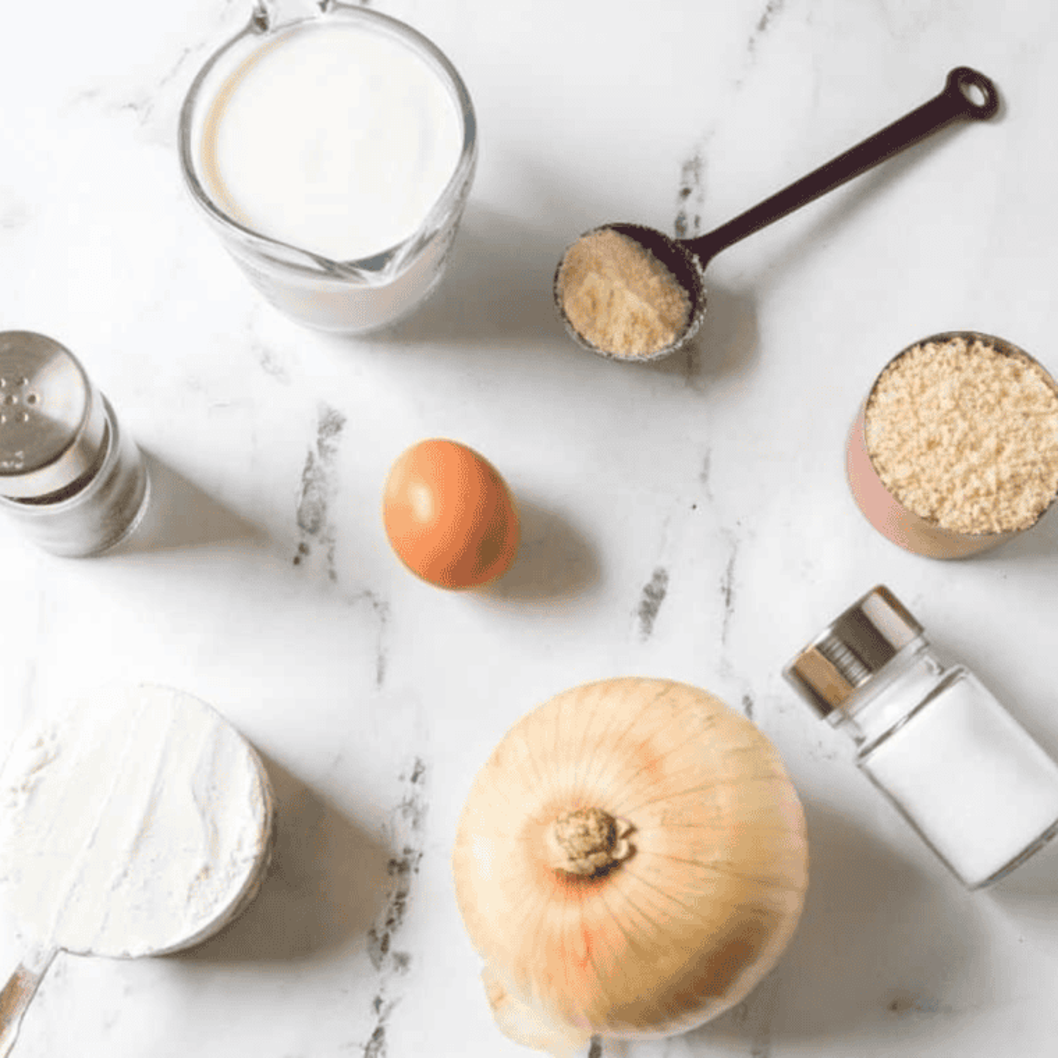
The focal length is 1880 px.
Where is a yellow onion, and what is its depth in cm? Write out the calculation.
Pixel: (628, 865)
Edges: (525, 1043), (717, 700)
Apparent size = sqrt((717 - 525)^2 + (1043 - 700)^2) = 393 px
Real size: about 12.6 cm
Depth = focal length * real size / apparent size = 1880 * 12.6 / 393 = 60.3 cm
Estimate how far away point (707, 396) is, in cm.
69.6
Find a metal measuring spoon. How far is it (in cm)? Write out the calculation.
Pixel: (801, 192)
Edges: (567, 330), (989, 80)
Apparent size = sqrt((989 - 567)^2 + (330 - 80)^2) = 490 px
Real size: about 18.0 cm
Depth = focal length * real size / apparent size = 1880 * 18.0 / 490 = 69.1 cm
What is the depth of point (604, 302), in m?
0.681
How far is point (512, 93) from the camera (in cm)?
71.5
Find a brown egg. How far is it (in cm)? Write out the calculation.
Pixel: (450, 515)
Edges: (411, 447), (487, 581)
Apparent size = sqrt((487 - 411)^2 + (581 - 447)^2) = 154 px
Real size: about 5.3 cm
Depth = focal length * real size / apparent size = 1880 * 5.3 / 154 = 64.7 cm
